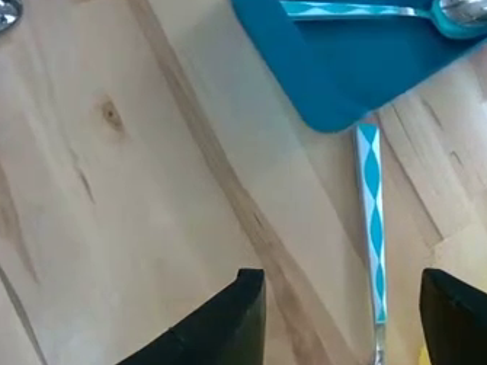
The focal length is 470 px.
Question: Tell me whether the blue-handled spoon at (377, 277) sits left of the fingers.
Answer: nope

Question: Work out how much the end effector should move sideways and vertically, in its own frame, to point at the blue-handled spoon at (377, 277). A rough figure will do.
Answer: right 3 cm, then down 7 cm

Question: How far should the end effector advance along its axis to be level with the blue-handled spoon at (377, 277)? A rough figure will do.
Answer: 15 cm

